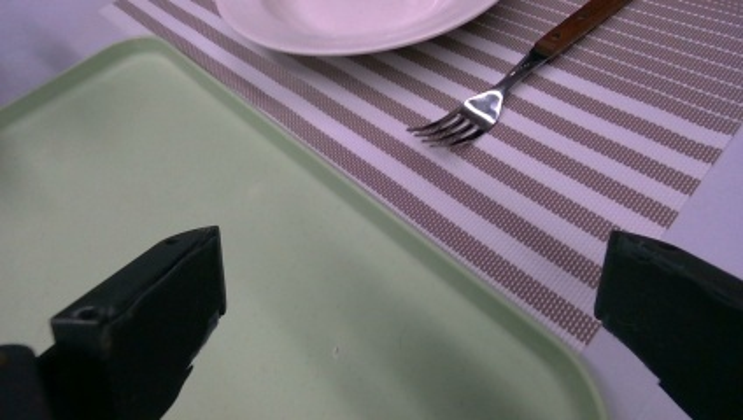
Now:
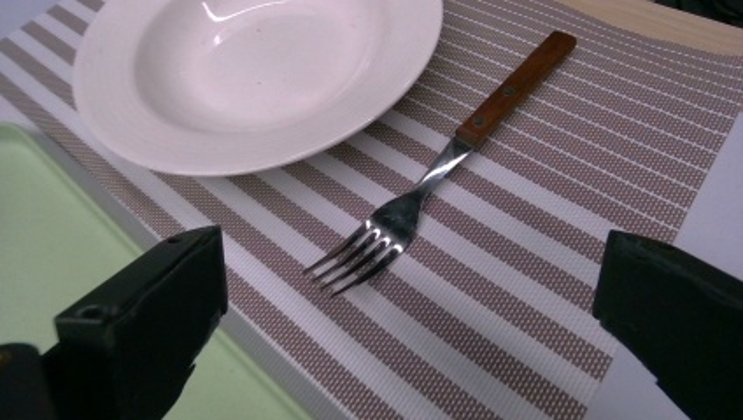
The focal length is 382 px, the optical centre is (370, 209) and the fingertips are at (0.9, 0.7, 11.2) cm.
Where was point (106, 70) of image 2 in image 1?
out of view
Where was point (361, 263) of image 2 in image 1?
[448, 138]
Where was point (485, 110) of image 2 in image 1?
[558, 28]
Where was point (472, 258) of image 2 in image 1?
[548, 138]
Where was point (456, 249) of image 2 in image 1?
[533, 132]
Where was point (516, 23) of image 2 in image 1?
out of view
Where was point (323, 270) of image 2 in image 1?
[413, 142]
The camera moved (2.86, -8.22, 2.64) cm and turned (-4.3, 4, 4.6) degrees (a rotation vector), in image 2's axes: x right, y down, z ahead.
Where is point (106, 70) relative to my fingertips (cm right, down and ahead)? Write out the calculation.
Same point in image 1: out of view, so can't triangulate
Depth ≈ 21.7 cm
Right of the camera ≈ -15.2 cm
Down from the camera ≈ -8.0 cm
From the fingertips = (right, down, depth) - fingertips = (-15.2, -8.0, 21.7) - (0.9, 0.7, 11.2) = (-16.1, -8.7, 10.5) cm
Would the fingertips close on that exact spot? no
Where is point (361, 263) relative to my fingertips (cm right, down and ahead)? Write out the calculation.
Same point in image 1: (448, 138)
Lens distortion: small
With the camera's turn undone = (448, 138) rotated by (4.3, -4, -4.6) degrees = (415, 104)
Parallax in y = 104 - 263 = -159 px
Pixels from centre = 104 - 209 = -105 px
Depth = (focal length · move down - pixels from centre · move ahead) / parallax = (382 · (-8.22) - (-105) · 2.64) / (-159) = (-3140.04 - (-277.2)) / (-159) = -2862.84 / (-159) = 18.0 cm
Right of the camera = (x - centre x) · depth / focal length = (361 - 370) · 18.0 / 382 = -0.4 cm
Down from the camera = (y - centre y) · depth / focal length = (263 - 209) · 18.0 / 382 = 2.5 cm
From the fingertips = (right, down, depth) - fingertips = (-0.4, 2.5, 18.0) - (0.9, 0.7, 11.2) = (-1.3, 1.8, 6.8) cm
Would the fingertips close on that exact spot? no
